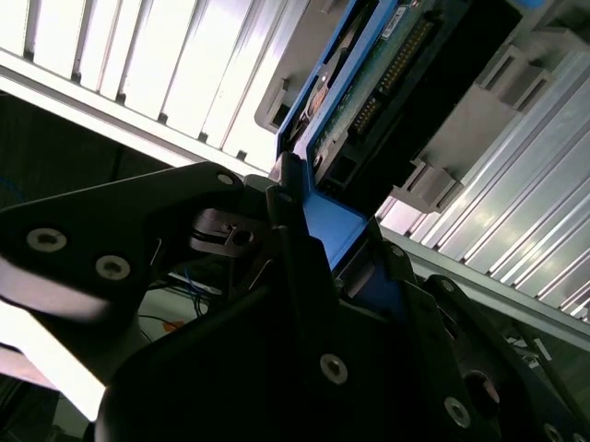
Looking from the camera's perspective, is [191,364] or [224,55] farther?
[224,55]

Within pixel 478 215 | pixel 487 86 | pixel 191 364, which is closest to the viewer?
pixel 191 364

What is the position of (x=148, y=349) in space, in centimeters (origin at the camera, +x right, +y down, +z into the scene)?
(-2.5, 2.2, 6.2)

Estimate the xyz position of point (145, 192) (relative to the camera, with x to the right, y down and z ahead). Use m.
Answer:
(-0.037, -0.007, 0.090)

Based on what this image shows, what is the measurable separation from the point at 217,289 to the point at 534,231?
0.989m

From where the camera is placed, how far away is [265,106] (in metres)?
0.326

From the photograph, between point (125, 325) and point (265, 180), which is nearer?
point (125, 325)

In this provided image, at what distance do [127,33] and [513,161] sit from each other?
0.373 meters

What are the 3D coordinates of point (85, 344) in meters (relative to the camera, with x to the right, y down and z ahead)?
(-0.038, 0.023, 0.065)

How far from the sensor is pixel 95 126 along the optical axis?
34.0cm

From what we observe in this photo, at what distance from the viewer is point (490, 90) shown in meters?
0.316

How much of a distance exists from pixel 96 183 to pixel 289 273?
4.595 ft

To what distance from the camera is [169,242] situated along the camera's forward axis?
0.322 feet

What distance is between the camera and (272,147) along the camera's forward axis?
354 mm

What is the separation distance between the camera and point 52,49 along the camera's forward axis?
308 mm

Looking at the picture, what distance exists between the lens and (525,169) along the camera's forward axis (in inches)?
14.25

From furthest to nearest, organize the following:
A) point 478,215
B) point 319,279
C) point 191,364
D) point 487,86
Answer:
point 478,215 > point 487,86 > point 319,279 > point 191,364

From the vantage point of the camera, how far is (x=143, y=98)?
33.0cm

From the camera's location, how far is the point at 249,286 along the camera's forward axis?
0.326ft

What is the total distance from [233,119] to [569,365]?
2.172m

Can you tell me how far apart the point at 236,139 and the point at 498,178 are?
0.868 feet

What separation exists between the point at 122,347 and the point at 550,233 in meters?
0.459

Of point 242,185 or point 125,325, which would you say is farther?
point 242,185
